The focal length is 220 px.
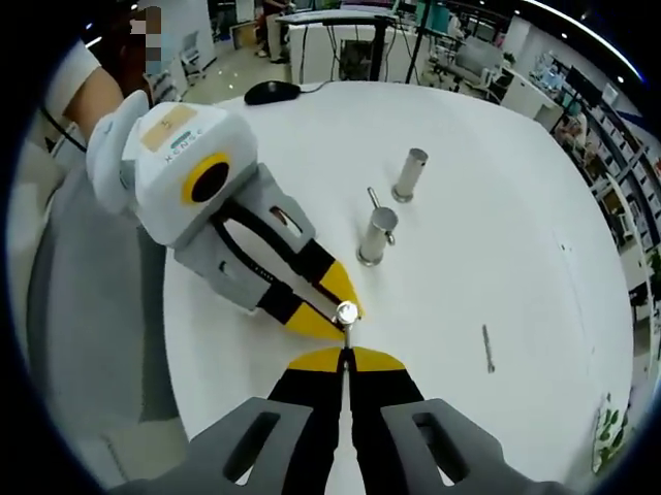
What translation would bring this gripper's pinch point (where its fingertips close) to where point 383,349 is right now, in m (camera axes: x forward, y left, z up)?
(0.048, -0.033, -0.022)

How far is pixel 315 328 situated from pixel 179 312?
150 millimetres

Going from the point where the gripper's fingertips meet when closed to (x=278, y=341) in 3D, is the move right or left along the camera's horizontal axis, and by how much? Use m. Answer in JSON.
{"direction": "left", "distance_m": 0.057}

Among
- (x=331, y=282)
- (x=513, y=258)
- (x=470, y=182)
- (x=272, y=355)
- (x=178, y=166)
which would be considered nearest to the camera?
(x=178, y=166)

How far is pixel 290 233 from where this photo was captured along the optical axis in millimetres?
137

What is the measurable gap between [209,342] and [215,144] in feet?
0.562

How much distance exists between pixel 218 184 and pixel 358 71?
253.9cm

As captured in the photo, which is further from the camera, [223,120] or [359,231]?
[359,231]

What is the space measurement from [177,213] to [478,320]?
0.255 m

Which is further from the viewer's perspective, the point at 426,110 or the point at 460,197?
the point at 426,110

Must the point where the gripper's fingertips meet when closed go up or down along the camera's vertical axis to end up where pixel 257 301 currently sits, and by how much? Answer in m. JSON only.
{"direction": "up", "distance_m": 0.031}

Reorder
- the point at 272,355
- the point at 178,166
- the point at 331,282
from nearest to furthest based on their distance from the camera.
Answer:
the point at 178,166
the point at 331,282
the point at 272,355

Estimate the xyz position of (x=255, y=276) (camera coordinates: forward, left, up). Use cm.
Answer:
(12.5, 5.1, -1.5)

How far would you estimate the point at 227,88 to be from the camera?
189.3cm

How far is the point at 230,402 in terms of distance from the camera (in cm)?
14.2

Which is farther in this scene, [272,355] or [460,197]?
[460,197]

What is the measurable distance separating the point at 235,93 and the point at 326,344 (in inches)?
109.38

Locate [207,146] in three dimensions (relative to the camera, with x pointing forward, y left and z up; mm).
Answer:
(70, 55, 43)

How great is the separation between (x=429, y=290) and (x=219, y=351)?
0.671 ft

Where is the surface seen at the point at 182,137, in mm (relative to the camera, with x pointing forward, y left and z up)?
(66, 68, 49)

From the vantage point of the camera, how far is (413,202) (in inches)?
9.47

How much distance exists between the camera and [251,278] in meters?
0.124

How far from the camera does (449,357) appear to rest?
0.559 ft

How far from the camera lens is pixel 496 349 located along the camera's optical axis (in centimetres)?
17.2

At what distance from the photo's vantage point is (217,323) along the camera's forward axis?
17.1 cm

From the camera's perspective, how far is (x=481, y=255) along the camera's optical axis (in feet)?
0.715

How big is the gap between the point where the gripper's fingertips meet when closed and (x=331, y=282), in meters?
0.047
